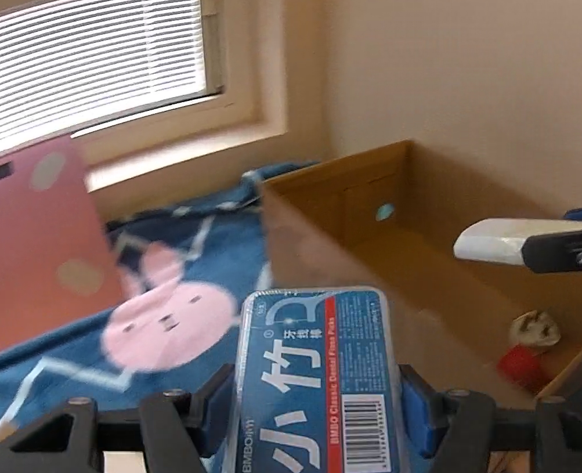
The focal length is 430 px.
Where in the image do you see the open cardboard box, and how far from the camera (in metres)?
[447,271], 0.507 metres

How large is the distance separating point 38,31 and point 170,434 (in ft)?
2.085

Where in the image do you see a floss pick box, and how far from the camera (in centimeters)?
(316, 382), 12.8 centimeters

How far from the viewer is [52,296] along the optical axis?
1.520 ft

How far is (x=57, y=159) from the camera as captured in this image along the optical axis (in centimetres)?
52.4

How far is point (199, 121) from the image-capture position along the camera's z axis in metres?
0.686

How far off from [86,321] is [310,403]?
0.418 meters

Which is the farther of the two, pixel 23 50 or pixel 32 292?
pixel 23 50

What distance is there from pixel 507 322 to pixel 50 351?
0.509m

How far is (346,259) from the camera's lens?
333 millimetres

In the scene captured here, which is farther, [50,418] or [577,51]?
[577,51]

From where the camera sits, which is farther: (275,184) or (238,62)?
(238,62)

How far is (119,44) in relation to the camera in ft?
1.895

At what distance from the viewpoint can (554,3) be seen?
1.090 feet

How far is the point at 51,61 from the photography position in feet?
1.737

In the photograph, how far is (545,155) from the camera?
0.409m

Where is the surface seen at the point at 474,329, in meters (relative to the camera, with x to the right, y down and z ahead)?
(0.195, 0.097, 0.425)

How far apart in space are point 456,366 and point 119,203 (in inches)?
19.22

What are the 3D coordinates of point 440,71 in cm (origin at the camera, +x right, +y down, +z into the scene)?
(18.3, -20.9, 49.2)
